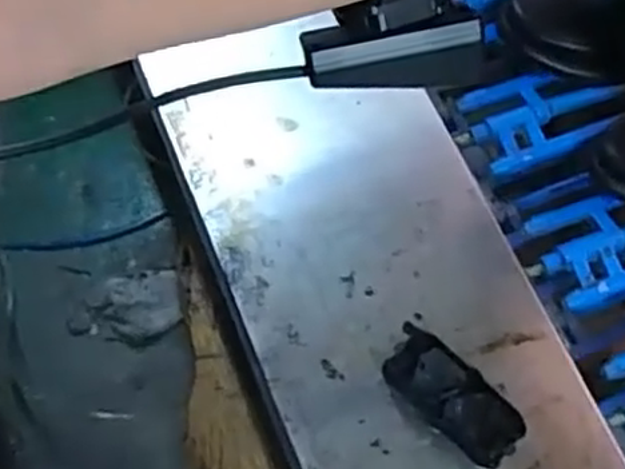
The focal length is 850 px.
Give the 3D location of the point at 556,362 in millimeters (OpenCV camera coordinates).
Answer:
(192, 101, 667)

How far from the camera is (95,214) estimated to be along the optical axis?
151.0 cm

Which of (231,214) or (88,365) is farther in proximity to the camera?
(88,365)

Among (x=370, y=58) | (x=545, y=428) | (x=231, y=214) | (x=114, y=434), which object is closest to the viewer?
(x=370, y=58)

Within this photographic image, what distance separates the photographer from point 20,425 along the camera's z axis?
132.1 centimetres

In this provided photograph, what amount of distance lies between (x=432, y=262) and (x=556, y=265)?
0.388ft

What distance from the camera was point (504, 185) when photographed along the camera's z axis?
3.267 feet

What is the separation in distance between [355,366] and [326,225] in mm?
125

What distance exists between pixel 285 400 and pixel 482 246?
0.21 meters

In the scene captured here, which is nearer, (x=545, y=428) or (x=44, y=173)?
(x=545, y=428)

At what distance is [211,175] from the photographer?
2.417ft

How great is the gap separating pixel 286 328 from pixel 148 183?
3.243ft

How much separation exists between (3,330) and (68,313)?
0.11m

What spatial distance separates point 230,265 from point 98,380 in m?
0.79

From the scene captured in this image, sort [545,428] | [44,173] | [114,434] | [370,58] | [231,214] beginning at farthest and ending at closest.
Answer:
[44,173] → [114,434] → [231,214] → [545,428] → [370,58]

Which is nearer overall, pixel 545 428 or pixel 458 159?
pixel 545 428

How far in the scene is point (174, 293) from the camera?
1445 millimetres

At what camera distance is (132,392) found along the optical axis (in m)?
1.40

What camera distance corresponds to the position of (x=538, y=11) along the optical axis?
0.81 m

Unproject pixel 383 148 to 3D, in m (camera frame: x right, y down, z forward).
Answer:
(0.063, -0.076, 0.752)

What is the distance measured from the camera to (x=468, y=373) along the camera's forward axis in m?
0.64

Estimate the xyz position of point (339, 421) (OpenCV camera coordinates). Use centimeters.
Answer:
(2.1, 14.3, 65.5)

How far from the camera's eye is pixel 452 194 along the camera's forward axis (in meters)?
0.73
